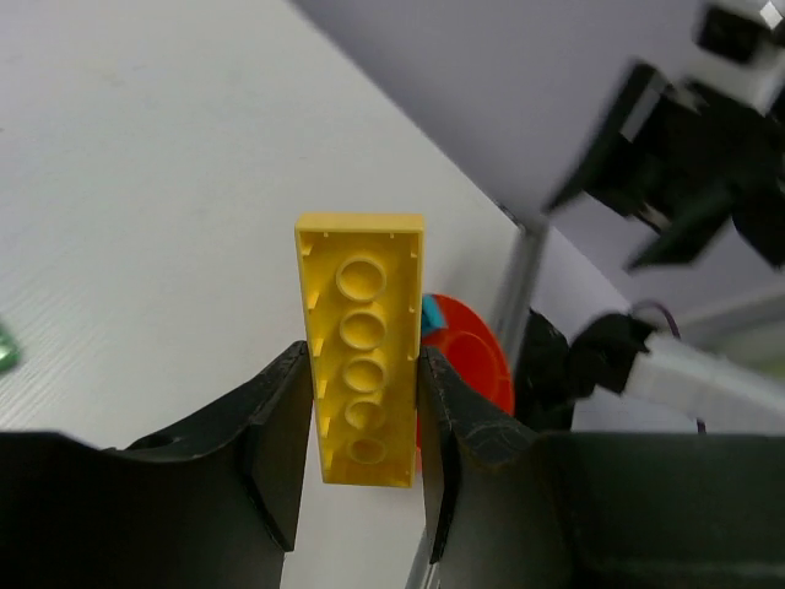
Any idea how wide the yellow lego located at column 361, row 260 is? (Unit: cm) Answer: 3.2 cm.
